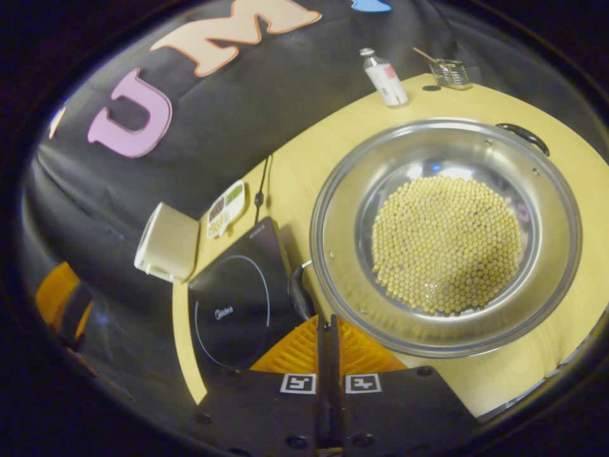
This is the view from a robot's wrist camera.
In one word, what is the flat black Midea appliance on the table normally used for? Cooking
Give me the depth of the spot @ (299, 152). 482 mm.
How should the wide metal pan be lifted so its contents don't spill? Keep it level, using both handles.
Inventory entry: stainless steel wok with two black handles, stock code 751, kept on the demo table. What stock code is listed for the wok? Stock code 751
How far is it from the spot at (406, 285) over to the induction cooktop @ (236, 304)? 224 mm.
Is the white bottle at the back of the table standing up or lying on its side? The white bottle is standing upright.
Find the distance between the spot @ (299, 152) and the spot at (406, 174). 315 mm.
Work out how far the spot at (199, 214) is from the spot at (267, 200). 337 mm.
